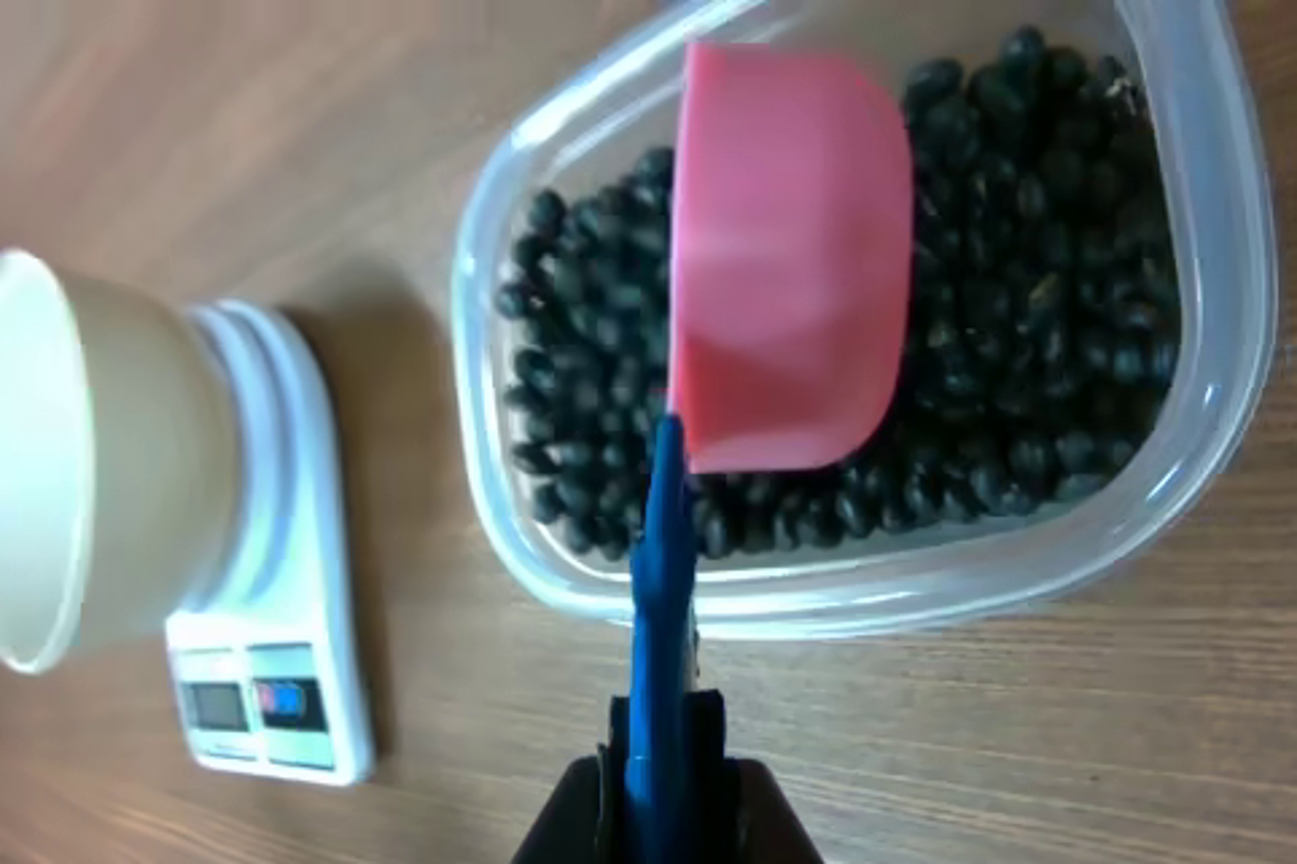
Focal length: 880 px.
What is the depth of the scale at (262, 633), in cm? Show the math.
Actual span ≈ 21.4 cm
Opposite edges: (221, 302), (279, 777)
Apparent span = sqrt((279 - 221)^2 + (777 - 302)^2) = 479 px
Depth = focal length * actual span / apparent span = 880 * 21.4 / 479 = 39.3 cm
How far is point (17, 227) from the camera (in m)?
0.68
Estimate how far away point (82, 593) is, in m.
0.30
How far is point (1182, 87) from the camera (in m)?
0.12
